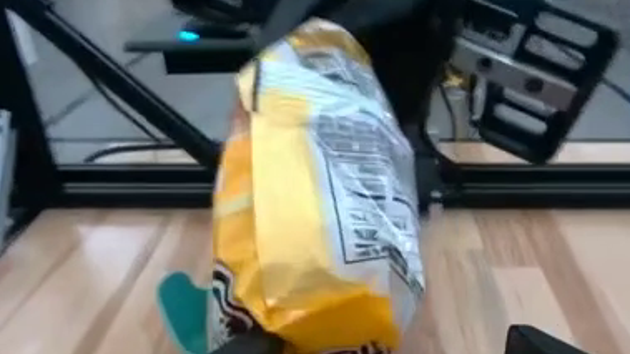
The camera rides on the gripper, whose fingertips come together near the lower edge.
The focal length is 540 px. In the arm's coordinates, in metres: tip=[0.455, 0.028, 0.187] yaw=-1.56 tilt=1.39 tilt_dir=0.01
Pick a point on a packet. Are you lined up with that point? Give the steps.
Packet: at (319, 236)
Where the gripper would land if it went straight down: (398, 345)
Offset right in the image ≈ -0.015 m
Offset up in the image ≈ 0.003 m
Image right, in the arm's axes = (cos(yaw), sin(yaw)) = (cos(-1.56), sin(-1.56)) = (0.011, -1.000)
Image up, in the arm's axes = (-sin(yaw), cos(yaw)) = (1.000, 0.011)
Move = offset right · image right + offset up · image up = -0.015 · (0.011, -1.000) + 0.003 · (1.000, 0.011) = (0.003, 0.015) m
New position = tip + move = (0.455, 0.028) + (0.003, 0.015) = (0.458, 0.043) m
Length of the move = √(0.003² + 0.015²) = 0.015 m
Lined up (within 0.02 m)? 0.015 < 0.02, so yes
